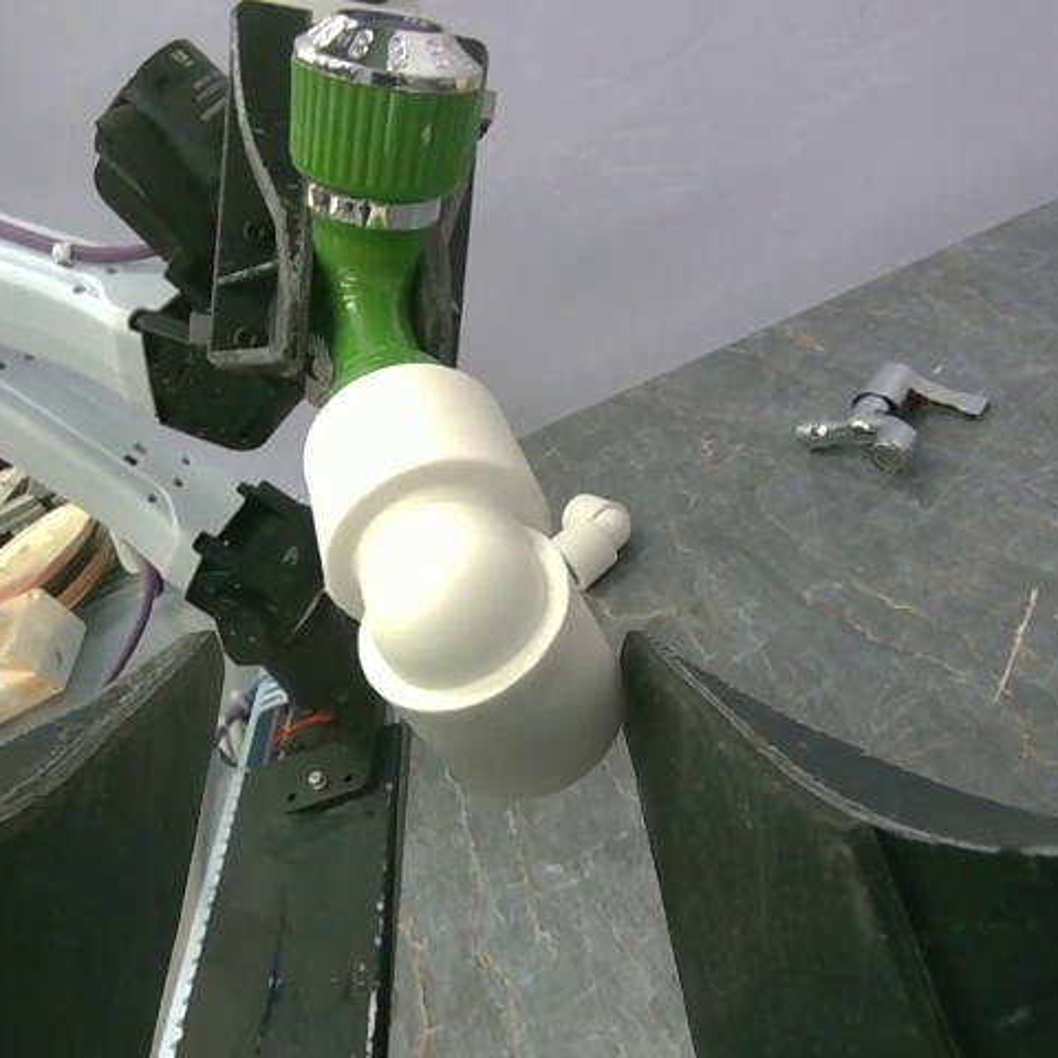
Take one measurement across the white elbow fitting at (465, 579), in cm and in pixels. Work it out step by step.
True size ≈ 3.8 cm
Edges: (368, 676), (543, 502)
Apparent size = √((543 - 368)² + (676 - 502)²) = 247 px
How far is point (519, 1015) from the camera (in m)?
0.360
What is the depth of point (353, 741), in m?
0.530
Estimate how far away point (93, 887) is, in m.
0.090
